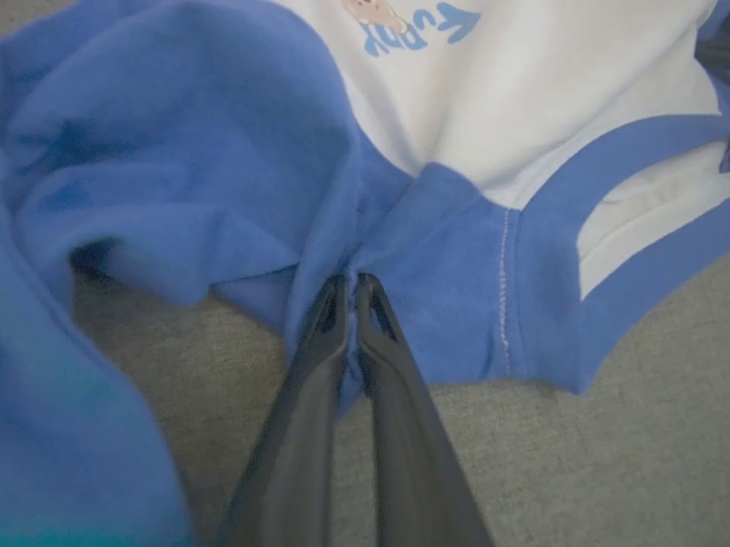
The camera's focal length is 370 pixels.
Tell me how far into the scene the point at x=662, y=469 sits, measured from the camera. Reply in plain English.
0.122 m.
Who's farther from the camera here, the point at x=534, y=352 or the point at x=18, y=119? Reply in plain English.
The point at x=534, y=352 sits farther back.
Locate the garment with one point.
x=195, y=153
